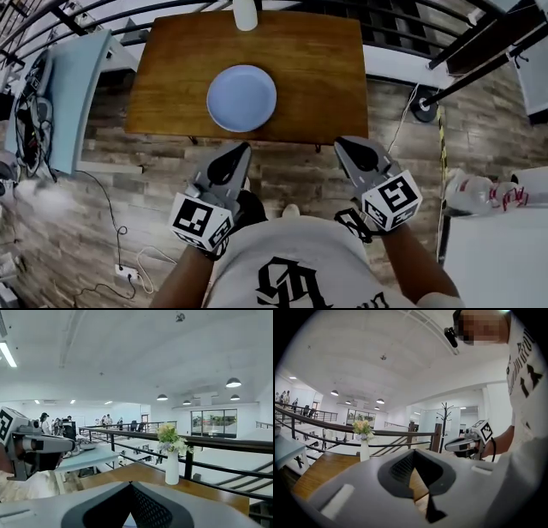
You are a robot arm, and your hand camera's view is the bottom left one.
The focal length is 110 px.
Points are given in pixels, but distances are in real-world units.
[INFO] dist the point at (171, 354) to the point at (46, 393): 5.01 meters
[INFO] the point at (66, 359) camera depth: 3.14 meters
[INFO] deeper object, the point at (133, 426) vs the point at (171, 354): the point at (133, 426)
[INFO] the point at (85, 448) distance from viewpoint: 1.48 meters
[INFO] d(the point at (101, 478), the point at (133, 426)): 5.48 meters
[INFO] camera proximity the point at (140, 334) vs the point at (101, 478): the point at (101, 478)
